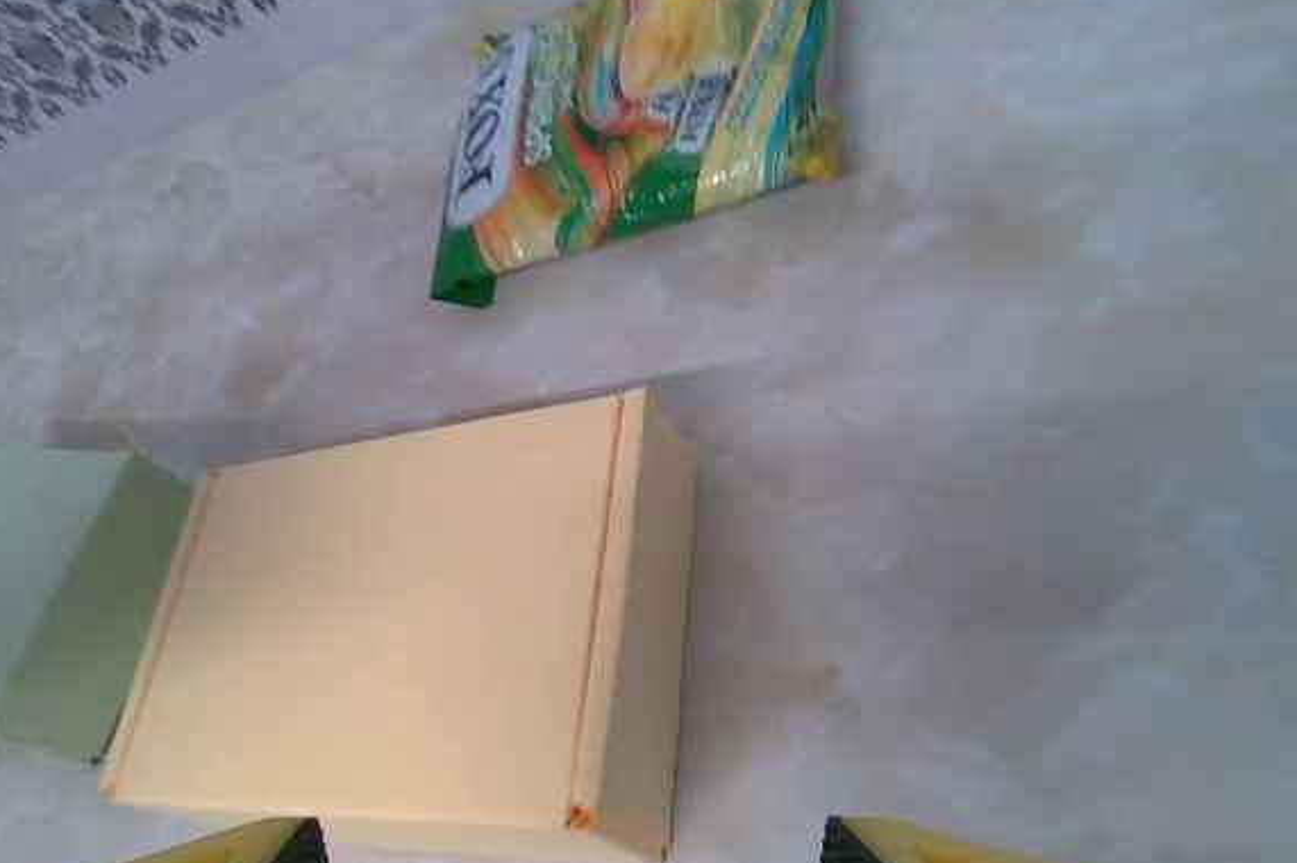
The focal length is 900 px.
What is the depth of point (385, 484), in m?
0.24
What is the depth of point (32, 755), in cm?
32.9
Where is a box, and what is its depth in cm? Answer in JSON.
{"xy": [416, 646], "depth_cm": 21.0}
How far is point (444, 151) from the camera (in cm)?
38.1
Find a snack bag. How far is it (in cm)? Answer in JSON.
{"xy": [668, 101], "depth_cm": 27.9}
